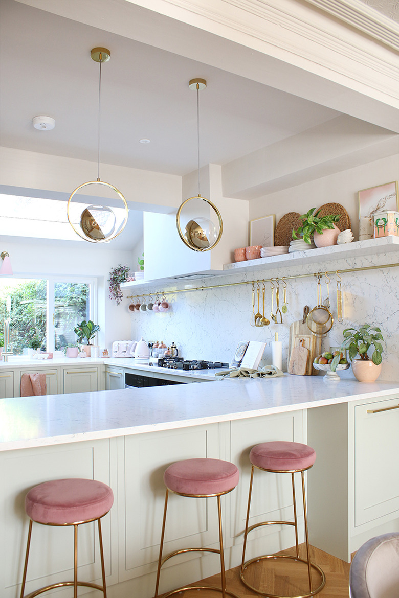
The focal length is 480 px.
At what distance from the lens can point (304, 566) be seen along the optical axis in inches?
95.6

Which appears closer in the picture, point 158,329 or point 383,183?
point 383,183

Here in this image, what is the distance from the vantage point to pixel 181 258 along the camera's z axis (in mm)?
4145

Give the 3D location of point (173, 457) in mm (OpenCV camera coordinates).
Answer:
(-123, 737, 2219)

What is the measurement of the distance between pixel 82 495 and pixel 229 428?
92 centimetres

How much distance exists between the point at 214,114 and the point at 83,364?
3.16 metres

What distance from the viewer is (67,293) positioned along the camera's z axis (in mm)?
5855

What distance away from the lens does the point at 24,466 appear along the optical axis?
6.12ft

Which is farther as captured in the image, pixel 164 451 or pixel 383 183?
pixel 383 183

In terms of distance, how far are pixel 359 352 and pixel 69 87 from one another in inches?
88.4

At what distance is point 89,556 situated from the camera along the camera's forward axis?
6.49 ft

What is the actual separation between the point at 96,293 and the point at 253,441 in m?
3.97

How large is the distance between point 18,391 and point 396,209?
3.88 metres

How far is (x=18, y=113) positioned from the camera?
111 inches

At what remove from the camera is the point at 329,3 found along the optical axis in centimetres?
182

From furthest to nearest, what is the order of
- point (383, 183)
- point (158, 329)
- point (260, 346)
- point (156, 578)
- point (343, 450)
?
point (158, 329) > point (260, 346) > point (383, 183) > point (343, 450) > point (156, 578)

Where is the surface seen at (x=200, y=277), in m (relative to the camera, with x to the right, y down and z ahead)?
(0.01, -0.19, 4.34)

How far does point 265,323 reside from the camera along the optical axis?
12.4 ft

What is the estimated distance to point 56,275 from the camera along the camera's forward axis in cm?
575

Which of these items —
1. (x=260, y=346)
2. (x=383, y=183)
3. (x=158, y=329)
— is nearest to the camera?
(x=383, y=183)

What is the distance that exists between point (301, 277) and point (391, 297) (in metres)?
0.76

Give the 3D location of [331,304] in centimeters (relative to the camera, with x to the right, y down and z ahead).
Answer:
(92, 4, 331)

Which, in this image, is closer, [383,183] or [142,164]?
[383,183]
